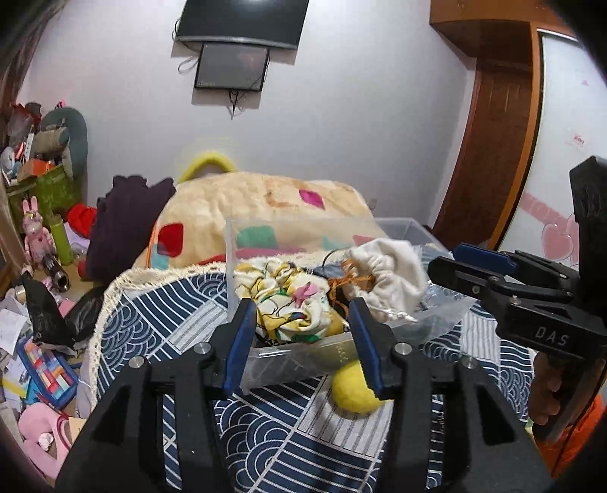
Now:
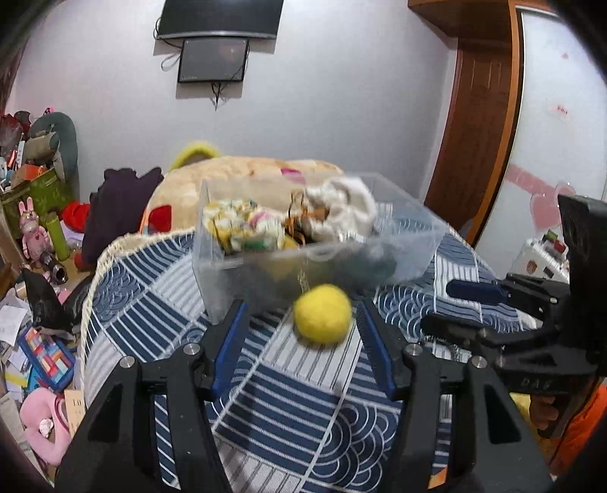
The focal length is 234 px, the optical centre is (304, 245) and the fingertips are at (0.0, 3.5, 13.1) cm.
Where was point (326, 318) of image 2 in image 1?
[369, 397]
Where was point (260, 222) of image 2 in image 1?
[311, 302]
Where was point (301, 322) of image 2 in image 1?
[341, 399]
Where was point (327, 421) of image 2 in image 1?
[358, 483]
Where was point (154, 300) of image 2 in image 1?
[171, 355]
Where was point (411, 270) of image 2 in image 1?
[441, 330]
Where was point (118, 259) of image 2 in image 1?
[128, 298]
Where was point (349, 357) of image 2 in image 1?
[382, 423]
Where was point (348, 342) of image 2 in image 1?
[382, 409]
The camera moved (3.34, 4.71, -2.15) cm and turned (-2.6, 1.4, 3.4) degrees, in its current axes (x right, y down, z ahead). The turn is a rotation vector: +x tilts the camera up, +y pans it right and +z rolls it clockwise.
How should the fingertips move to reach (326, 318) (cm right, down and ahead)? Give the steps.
In image 1: (369, 397)
Lens distortion: too large to triangulate
Depth by eye ~ 16.7 cm
Right of the camera ~ 1.7 cm
Down from the camera ~ 5.4 cm
From the fingertips = (right, down, depth) - fingertips = (1.7, 5.4, 16.7) - (0.0, 3.5, 13.1) = (1.7, 1.9, 3.6) cm
Between the fingers? no
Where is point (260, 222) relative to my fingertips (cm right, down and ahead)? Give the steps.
In image 1: (311, 302)
Lens distortion: small
With the camera's turn undone = (311, 302) rotated by (2.6, -1.4, -3.4) degrees = (308, 291)
Parallax in y = 291 - 222 = 69 px
Pixels from centre = 291 - 245 = 46 px
Depth = (focal length * move down - pixels from centre * move ahead) / parallax = (234 * 4.71 - 46 * (-2.15)) / 69 = (1102.14 - (-98.9)) / 69 = 1201.04 / 69 = 17.4 cm
Right of the camera = (x - centre x) * depth / focal length = (260 - 304) * 17.4 / 234 = -3.3 cm
Down from the camera = (y - centre y) * depth / focal length = (222 - 245) * 17.4 / 234 = -1.7 cm
From the fingertips = (right, down, depth) - fingertips = (-3.3, -1.7, 17.4) - (0.0, 3.5, 13.1) = (-3.3, -5.2, 4.3) cm
Between the fingers? no
